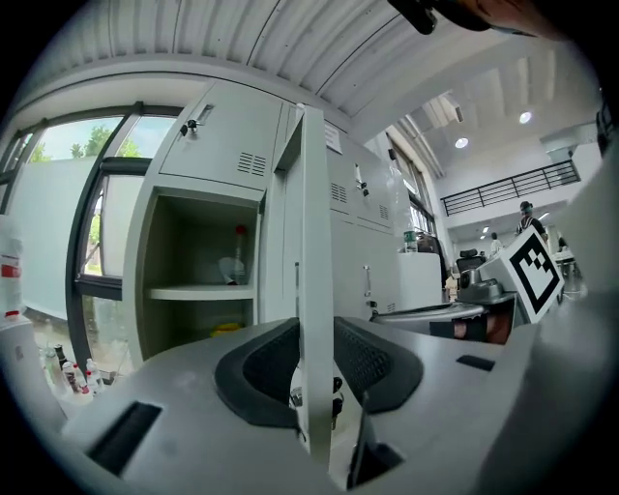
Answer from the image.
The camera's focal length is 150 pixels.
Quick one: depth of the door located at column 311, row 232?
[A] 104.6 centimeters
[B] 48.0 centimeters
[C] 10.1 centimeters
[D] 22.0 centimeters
[C] 10.1 centimeters
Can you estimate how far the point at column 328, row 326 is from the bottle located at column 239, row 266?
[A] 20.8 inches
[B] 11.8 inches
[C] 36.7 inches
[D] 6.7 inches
[A] 20.8 inches
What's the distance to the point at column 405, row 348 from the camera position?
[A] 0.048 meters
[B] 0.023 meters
[A] 0.048 meters
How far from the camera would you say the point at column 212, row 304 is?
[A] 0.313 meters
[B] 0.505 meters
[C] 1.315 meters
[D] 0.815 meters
[B] 0.505 meters
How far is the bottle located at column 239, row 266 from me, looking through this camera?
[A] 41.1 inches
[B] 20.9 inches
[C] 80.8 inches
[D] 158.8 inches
[B] 20.9 inches
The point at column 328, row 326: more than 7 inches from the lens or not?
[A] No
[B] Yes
[A] No
